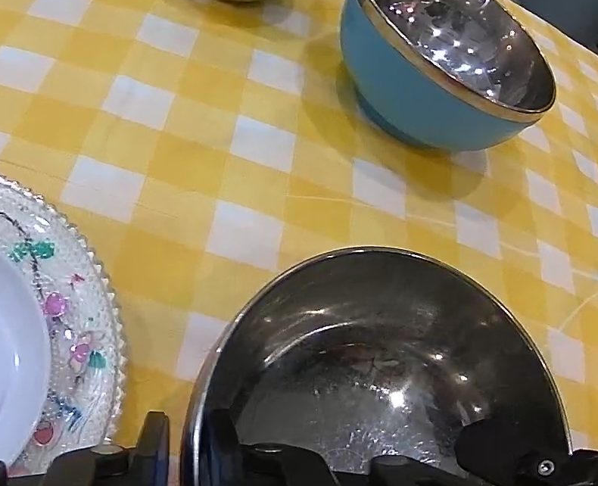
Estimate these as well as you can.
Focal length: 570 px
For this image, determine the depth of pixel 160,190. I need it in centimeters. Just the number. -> 23.5
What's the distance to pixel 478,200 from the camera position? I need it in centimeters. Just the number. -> 31.8
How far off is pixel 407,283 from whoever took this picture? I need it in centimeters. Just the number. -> 18.7
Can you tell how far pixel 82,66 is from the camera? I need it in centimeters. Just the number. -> 25.5
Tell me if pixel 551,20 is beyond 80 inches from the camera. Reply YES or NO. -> NO
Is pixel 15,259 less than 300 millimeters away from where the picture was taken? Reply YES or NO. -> YES
